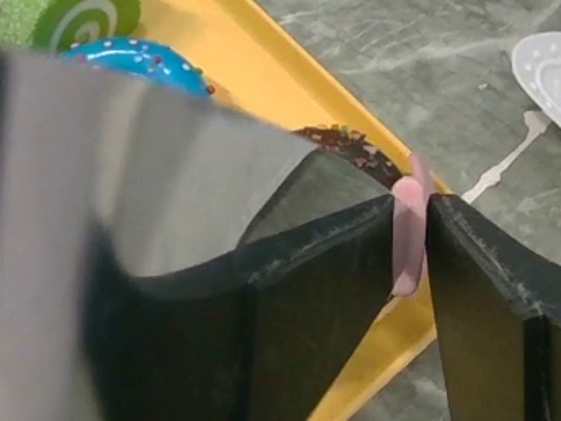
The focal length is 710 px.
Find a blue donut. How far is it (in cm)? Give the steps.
Position in the image: (155, 57)
Endpoints: (86, 44), (205, 77)
Size in the image = √((205 − 86)² + (77 − 44)²) = 123 px
True size ≈ 4.6 cm
Distance = focal length × true size / size in the image = 710 × 4.6 / 123 = 26.6 cm
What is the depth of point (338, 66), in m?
0.294
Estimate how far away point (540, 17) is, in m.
0.311
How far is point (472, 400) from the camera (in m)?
0.096
